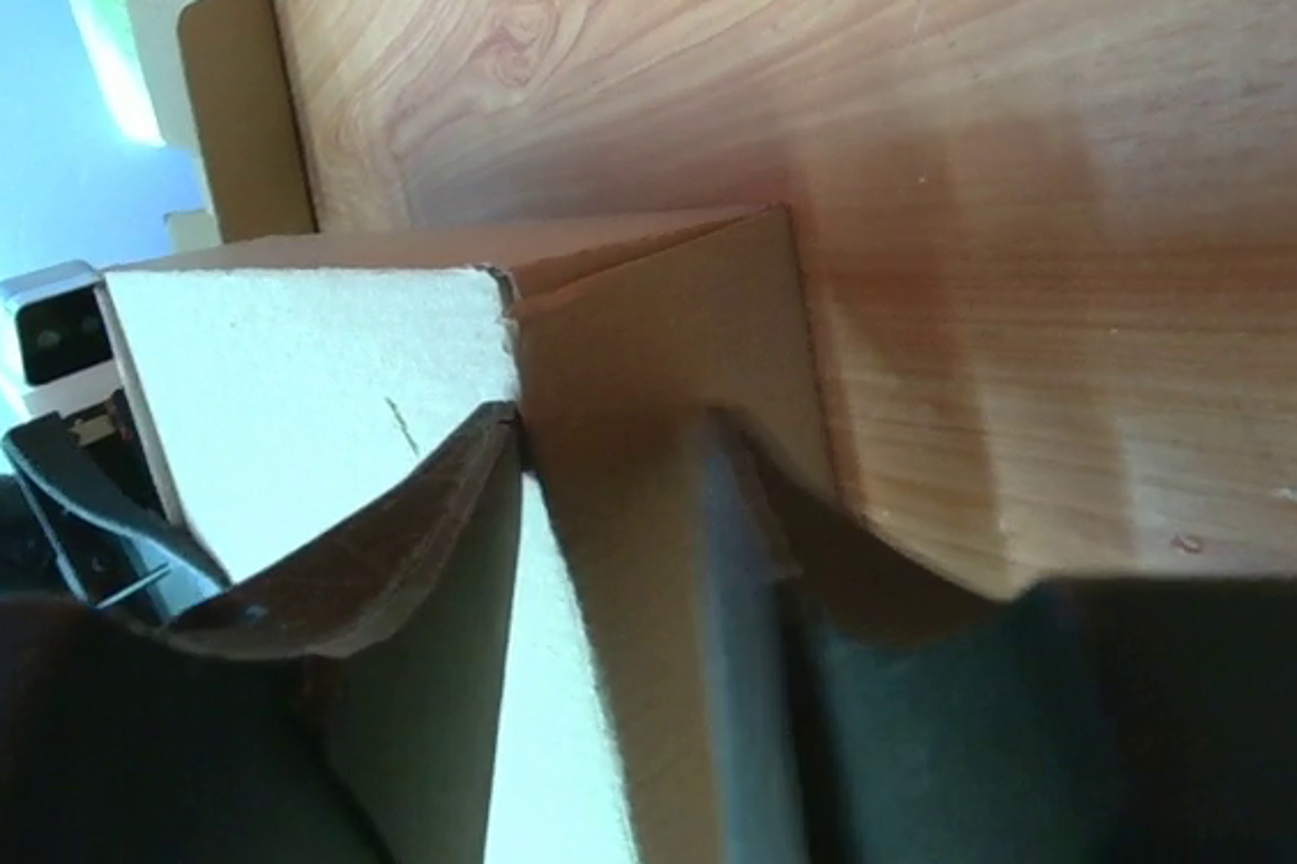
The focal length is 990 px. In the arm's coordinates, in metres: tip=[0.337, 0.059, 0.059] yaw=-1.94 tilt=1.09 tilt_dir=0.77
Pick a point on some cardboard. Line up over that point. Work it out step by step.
Cardboard: at (229, 12)
Where the gripper would land: (628, 405)
Gap right in the picture: about -0.403 m
Gap up in the picture: about -0.014 m (measured in the arm's xy plane; from this camera angle, the point appears above the landing spot)
Picture right, in the arm's axes = (cos(yaw), sin(yaw)) = (cos(-1.94), sin(-1.94)) = (-0.361, -0.933)
Picture up, in the arm's axes = (-sin(yaw), cos(yaw)) = (0.933, -0.361)
Move = gap right * picture right + gap up * picture up = -0.403 * (-0.361, -0.933) + (-0.014) * (0.933, -0.361) = (0.132, 0.381) m
Goal = tip + move = (0.337, 0.059) + (0.132, 0.381) = (0.469, 0.440) m
Distance to move = sqrt(0.132^2 + 0.381^2) = 0.403 m
Already lined up (within 0.02 m)? 0.403 >= 0.02, so no
